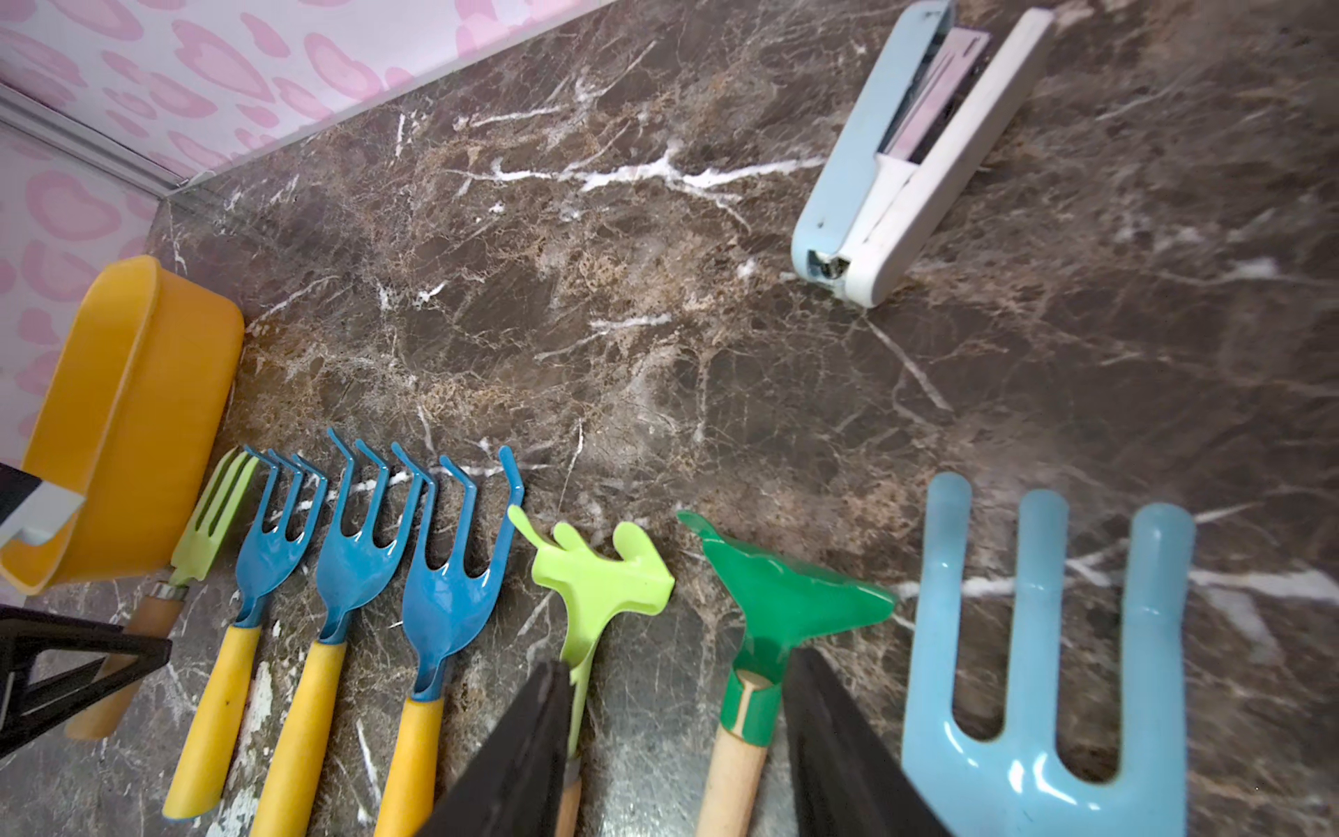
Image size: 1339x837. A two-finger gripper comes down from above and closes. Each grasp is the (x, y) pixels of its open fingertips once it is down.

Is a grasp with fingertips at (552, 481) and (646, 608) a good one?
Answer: Yes

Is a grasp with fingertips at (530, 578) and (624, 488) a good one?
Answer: Yes

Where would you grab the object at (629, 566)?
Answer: [[560, 665], [668, 511]]

